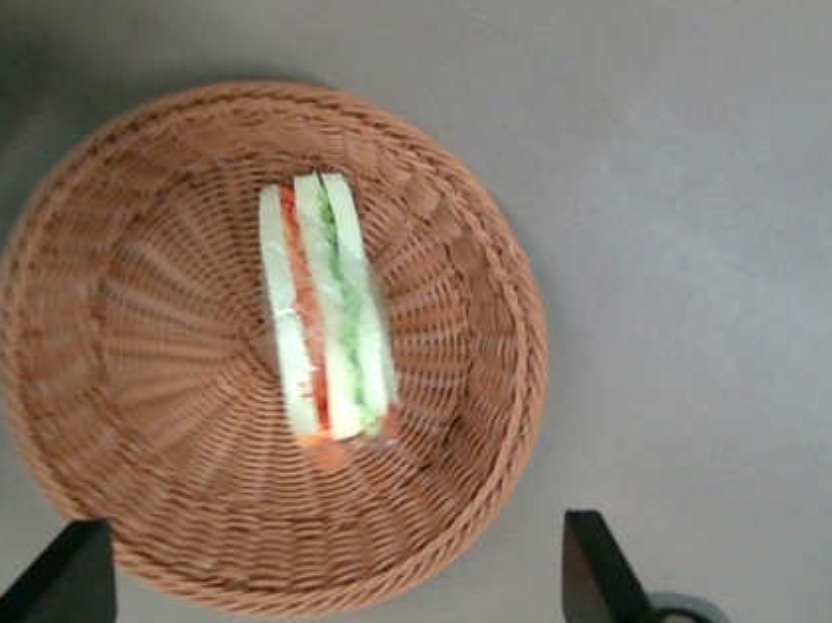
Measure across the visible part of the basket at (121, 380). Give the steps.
True span: about 28.8 cm
Edges: (66, 162), (477, 533)
Span in pixels = sqrt((477 - 66)^2 + (533 - 162)^2) = 554 px
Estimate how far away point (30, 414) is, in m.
0.413
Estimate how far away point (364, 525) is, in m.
0.455
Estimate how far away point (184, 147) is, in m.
0.399
